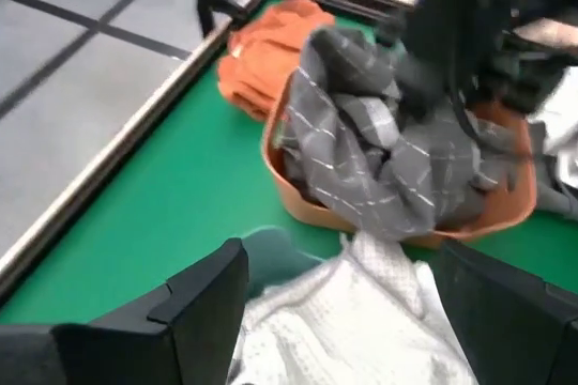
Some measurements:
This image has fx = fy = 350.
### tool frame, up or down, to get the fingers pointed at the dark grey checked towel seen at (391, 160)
It's down.

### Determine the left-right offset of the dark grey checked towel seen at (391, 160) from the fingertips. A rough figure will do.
Best guess: 6 cm to the right.

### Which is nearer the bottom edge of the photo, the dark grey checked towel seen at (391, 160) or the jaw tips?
The jaw tips are closer to the bottom edge than the dark grey checked towel seen at (391, 160).

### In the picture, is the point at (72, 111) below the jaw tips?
No.

